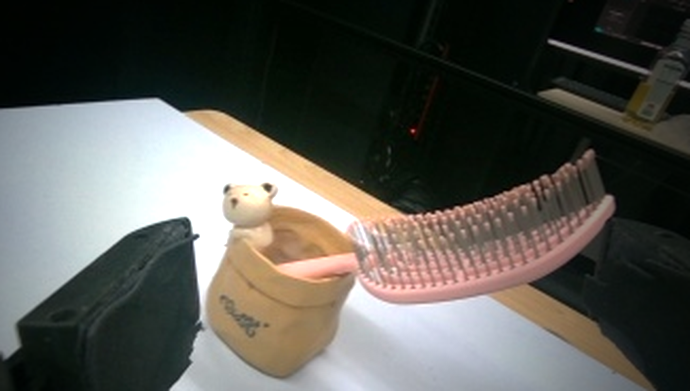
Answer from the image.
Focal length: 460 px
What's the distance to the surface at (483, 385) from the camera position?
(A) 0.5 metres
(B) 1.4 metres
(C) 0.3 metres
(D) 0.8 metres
C
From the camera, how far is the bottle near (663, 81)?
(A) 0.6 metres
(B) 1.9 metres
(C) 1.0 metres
C
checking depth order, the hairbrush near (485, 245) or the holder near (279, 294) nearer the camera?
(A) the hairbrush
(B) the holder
A
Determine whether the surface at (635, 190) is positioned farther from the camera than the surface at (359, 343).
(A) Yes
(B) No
A
